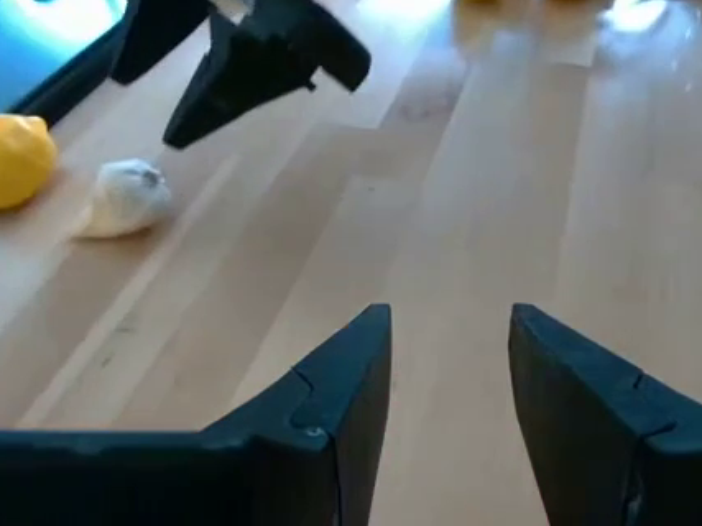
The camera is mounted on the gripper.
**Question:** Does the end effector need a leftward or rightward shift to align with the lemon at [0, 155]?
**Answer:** Left for the lemon at [0, 155].

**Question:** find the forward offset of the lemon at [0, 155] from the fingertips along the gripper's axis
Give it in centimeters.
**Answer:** 22.5 centimeters from the fingertips.

